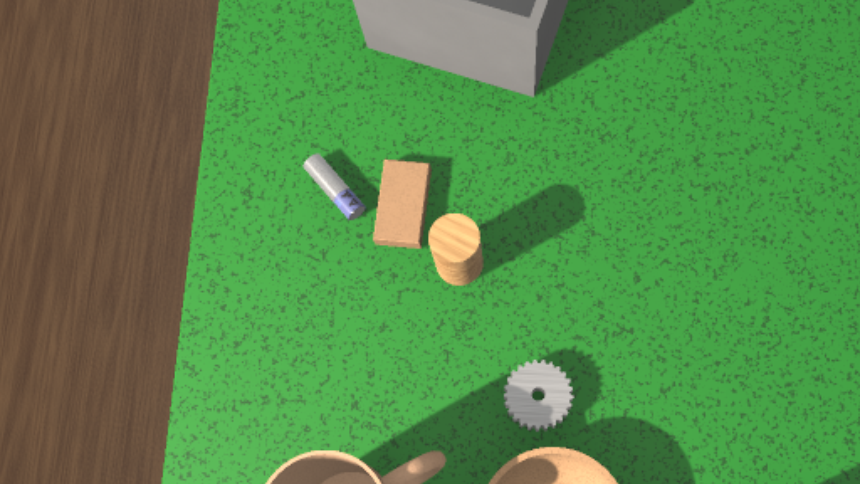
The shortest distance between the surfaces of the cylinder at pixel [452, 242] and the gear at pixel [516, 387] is 66 mm.
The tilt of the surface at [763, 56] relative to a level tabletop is 0°.
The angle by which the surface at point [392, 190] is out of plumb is 90°.
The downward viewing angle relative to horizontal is 72°.
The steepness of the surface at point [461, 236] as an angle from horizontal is 0°.
